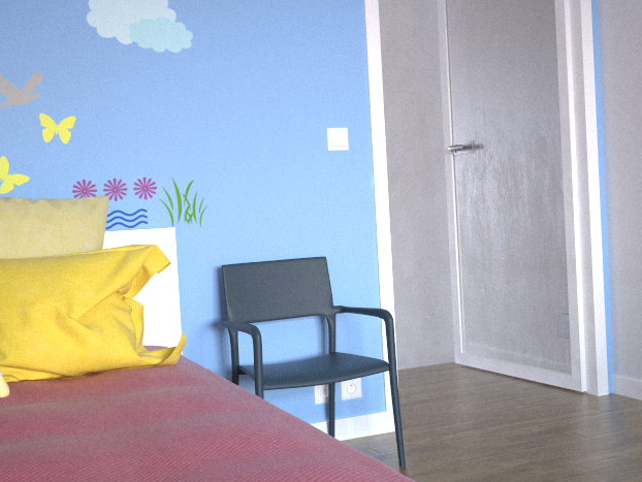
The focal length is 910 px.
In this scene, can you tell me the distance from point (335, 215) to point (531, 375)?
1391 millimetres

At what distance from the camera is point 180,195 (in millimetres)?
3077

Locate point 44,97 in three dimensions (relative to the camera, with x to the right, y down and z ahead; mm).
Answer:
(-869, -452, 2907)

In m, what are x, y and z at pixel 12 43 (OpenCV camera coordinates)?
(-0.96, -0.61, 2.87)

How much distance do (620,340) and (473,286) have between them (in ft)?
2.96

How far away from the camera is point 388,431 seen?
11.1 ft

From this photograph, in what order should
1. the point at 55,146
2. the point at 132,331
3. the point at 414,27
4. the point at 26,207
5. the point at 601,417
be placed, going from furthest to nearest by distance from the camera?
the point at 414,27 > the point at 601,417 > the point at 55,146 > the point at 26,207 > the point at 132,331

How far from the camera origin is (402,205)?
17.9 feet

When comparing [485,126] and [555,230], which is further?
[485,126]

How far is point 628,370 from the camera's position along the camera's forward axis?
146 inches

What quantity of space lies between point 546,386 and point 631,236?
2.60ft

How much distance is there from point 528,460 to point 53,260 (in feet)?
5.26

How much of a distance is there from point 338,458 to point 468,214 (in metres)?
3.10

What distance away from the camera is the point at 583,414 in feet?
11.4

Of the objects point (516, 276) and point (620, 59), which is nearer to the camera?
point (620, 59)

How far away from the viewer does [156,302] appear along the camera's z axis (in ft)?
9.74

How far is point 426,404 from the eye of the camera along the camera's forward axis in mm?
3802

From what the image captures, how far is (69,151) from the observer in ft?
9.64

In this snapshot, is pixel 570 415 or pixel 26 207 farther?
pixel 570 415

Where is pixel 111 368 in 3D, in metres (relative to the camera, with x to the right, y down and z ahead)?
(-0.52, 0.32, 2.30)

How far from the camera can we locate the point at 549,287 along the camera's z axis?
396cm

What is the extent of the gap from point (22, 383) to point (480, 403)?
2.12m

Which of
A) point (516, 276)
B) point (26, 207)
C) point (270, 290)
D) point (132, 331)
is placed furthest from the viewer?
point (516, 276)
